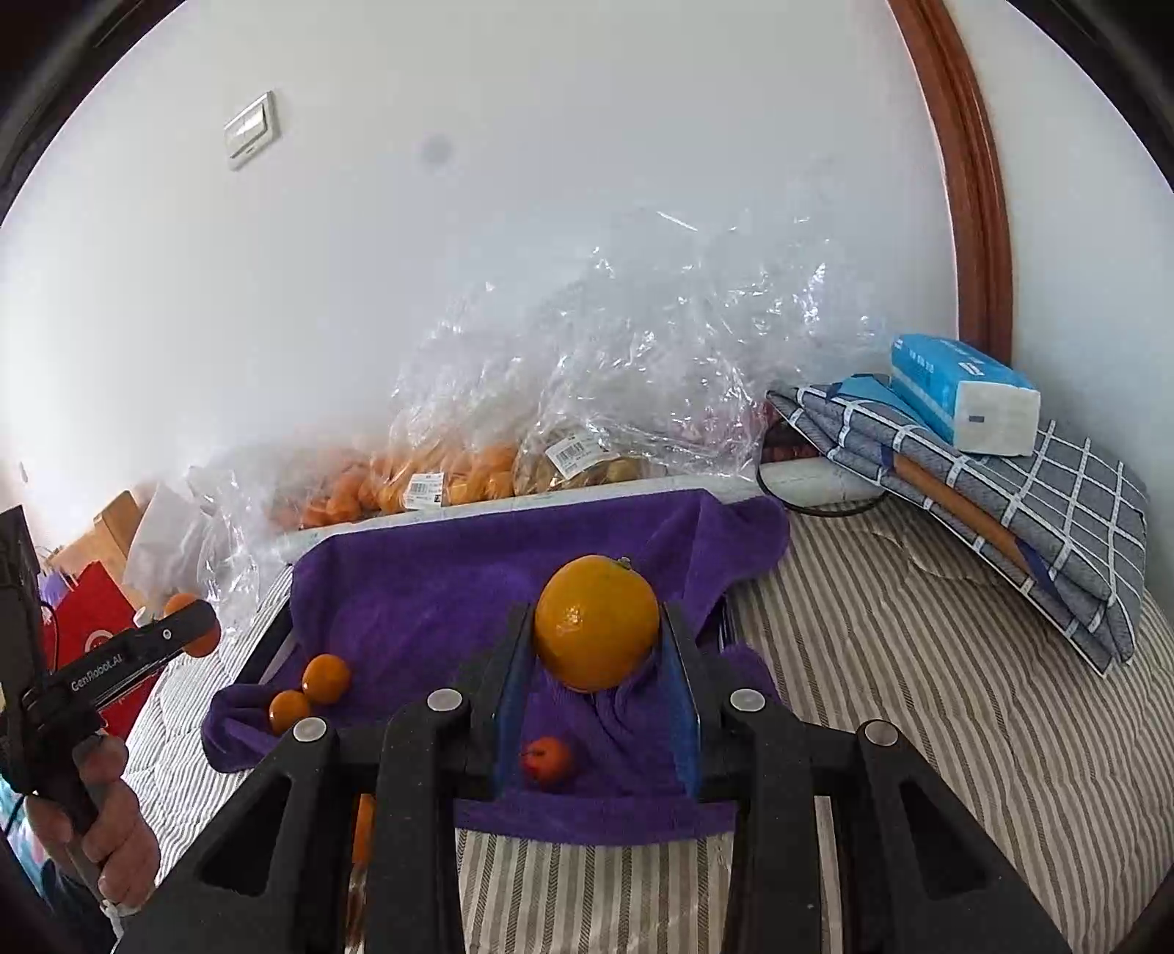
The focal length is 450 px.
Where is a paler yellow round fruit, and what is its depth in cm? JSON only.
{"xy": [596, 614], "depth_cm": 10.8}
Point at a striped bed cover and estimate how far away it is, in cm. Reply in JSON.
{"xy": [878, 614], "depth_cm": 21.8}
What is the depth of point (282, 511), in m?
0.397
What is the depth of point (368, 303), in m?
0.417
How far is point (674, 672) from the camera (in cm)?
9.3
